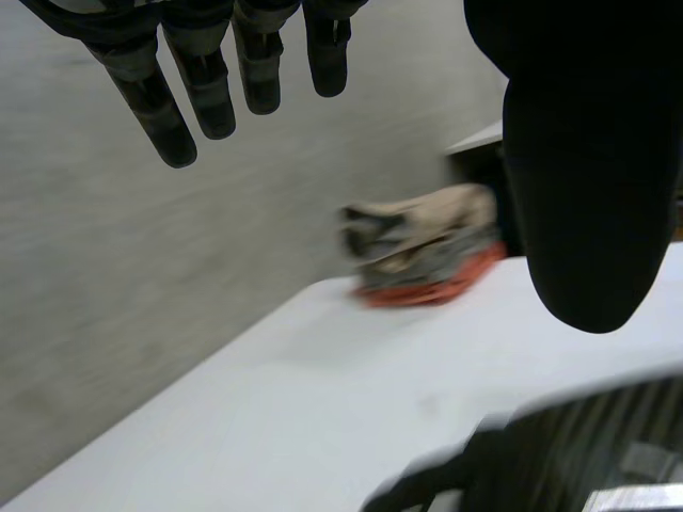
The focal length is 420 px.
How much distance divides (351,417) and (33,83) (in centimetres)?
67.7

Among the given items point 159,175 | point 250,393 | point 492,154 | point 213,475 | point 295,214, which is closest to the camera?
point 213,475

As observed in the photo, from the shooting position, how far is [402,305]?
2.361ft

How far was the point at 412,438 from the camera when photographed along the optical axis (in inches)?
16.31

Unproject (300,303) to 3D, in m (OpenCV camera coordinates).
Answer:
(-0.094, 0.098, 0.938)

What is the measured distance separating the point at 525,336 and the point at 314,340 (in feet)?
1.113

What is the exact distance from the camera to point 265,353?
73.1 centimetres

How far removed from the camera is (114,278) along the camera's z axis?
27.41 inches

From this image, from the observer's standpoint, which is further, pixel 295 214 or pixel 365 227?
pixel 295 214

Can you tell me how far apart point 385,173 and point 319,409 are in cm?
99.5

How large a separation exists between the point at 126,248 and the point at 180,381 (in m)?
0.254

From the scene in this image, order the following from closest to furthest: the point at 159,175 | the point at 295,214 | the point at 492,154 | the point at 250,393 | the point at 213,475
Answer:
the point at 213,475 → the point at 250,393 → the point at 159,175 → the point at 295,214 → the point at 492,154

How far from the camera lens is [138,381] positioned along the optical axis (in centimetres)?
70.9

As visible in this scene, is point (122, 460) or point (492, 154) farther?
point (492, 154)

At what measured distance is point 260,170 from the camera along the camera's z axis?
0.964 meters

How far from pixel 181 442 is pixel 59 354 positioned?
248 millimetres

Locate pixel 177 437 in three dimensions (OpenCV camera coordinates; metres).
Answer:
(-0.222, 0.241, 0.561)

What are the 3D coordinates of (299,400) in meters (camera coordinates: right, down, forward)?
(-0.056, 0.185, 0.547)

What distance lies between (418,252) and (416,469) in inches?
13.91

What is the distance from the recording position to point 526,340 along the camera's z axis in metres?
0.508

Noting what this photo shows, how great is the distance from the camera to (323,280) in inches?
43.03

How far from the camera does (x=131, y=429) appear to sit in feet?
2.071

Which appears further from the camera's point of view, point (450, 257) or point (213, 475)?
point (450, 257)
